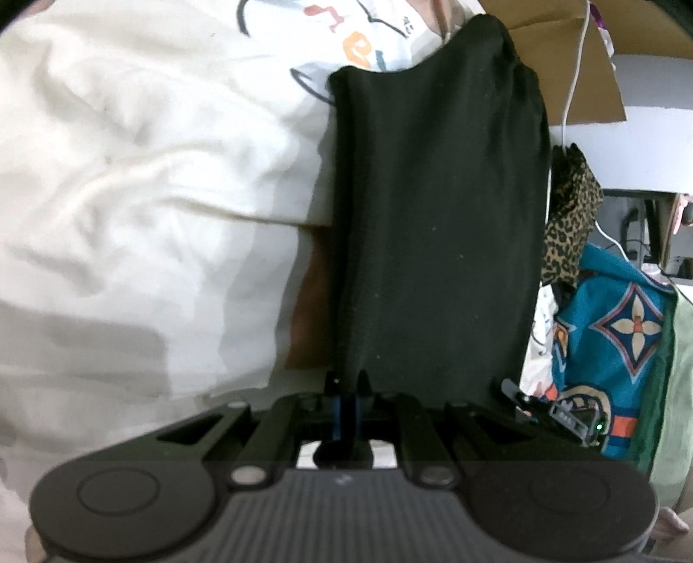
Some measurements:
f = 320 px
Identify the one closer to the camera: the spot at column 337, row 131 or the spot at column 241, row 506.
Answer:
spot at column 241, row 506
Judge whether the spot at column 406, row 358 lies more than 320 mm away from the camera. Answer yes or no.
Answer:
no
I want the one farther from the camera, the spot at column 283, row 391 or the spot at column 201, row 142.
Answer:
spot at column 283, row 391
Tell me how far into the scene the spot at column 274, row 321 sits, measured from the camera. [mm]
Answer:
144
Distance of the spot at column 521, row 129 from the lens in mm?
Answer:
310
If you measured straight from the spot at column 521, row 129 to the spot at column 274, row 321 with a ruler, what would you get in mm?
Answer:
365
